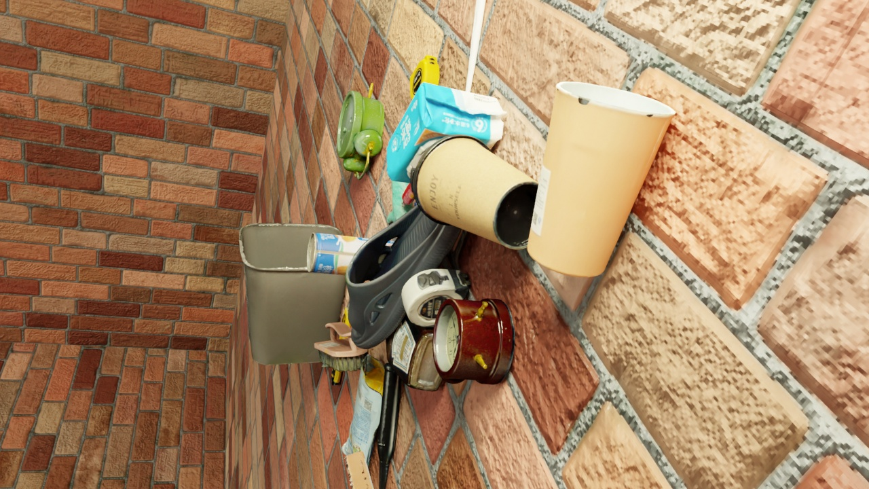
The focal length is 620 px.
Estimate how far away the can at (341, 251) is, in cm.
84.5
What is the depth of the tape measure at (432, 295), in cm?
67.7
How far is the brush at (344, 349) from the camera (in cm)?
101.8
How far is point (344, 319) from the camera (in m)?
1.113
